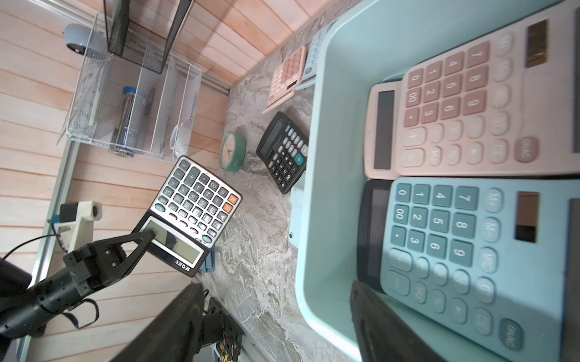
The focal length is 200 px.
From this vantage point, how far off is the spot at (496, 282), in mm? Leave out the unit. 150
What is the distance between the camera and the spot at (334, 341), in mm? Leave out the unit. 158
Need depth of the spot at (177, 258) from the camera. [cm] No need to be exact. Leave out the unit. 36
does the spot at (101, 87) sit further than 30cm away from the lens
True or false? true
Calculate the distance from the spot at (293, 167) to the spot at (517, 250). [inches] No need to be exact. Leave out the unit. 13
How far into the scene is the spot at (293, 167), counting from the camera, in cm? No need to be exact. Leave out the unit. 43
